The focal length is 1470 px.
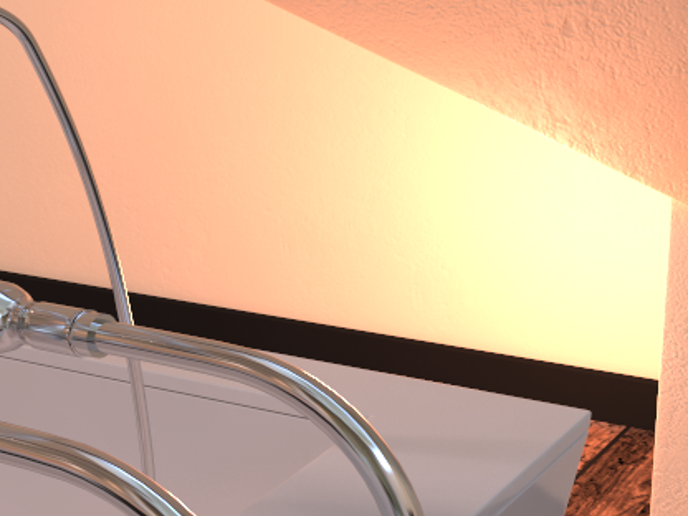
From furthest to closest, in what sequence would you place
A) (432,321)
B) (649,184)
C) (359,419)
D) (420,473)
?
(432,321), (649,184), (420,473), (359,419)

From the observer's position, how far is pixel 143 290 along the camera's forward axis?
3298mm

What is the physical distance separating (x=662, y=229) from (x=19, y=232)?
156 centimetres

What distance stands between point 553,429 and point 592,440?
1621 mm

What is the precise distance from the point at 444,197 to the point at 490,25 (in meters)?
1.02

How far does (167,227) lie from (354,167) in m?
0.51

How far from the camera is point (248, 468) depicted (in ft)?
4.03

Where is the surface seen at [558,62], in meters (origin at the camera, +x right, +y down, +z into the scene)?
(0.26, -0.24, 1.82)

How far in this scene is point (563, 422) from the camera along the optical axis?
44.3 inches

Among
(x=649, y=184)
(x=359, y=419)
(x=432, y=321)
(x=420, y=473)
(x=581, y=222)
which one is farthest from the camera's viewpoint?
(x=432, y=321)

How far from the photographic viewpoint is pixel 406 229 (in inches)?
114

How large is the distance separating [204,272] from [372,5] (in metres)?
1.40

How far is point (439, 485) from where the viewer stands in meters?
1.02

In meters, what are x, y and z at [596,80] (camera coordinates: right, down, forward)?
(0.30, -0.21, 1.83)

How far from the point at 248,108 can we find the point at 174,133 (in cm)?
21

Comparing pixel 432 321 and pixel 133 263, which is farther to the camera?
pixel 133 263

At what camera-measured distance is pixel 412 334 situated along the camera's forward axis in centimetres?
296

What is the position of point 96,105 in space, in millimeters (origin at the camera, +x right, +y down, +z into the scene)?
(-538, -332, 3194)

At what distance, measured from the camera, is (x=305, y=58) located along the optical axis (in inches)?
114

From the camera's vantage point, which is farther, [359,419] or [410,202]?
[410,202]

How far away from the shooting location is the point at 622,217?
265 centimetres

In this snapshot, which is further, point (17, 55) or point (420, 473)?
point (17, 55)

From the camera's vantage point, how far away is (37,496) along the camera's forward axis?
4.51 ft
